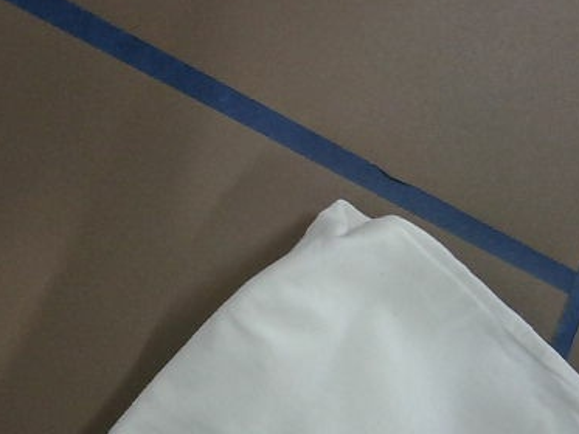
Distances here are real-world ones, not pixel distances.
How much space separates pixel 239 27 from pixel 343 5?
0.041 meters

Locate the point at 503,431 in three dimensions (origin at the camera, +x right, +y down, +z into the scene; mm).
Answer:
(82, 83, 277)

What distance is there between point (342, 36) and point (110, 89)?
0.087 metres

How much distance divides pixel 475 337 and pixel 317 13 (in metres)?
0.135

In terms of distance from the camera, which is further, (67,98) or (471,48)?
(471,48)

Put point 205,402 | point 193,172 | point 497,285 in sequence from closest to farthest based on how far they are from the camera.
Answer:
point 205,402 → point 193,172 → point 497,285

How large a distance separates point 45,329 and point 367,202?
12.1cm

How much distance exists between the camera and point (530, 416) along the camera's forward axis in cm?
28.0

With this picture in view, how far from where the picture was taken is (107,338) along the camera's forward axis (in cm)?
24.3

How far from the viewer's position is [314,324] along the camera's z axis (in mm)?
241

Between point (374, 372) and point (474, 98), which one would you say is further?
point (474, 98)

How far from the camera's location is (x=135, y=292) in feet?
0.807

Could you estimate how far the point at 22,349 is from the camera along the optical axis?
236mm

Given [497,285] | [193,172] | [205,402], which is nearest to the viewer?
[205,402]

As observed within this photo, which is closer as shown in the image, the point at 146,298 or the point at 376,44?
the point at 146,298

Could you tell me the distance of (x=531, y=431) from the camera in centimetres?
28.0

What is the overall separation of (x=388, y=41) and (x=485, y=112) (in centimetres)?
4.8

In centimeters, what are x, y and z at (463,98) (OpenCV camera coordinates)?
(6.8, -4.6, 28.1)

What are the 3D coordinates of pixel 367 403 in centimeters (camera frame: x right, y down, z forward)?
(2.7, 6.6, 25.5)

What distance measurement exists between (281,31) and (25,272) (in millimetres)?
123

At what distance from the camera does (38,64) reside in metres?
0.240

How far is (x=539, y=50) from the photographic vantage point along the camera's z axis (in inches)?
11.45

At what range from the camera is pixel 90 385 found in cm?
24.1
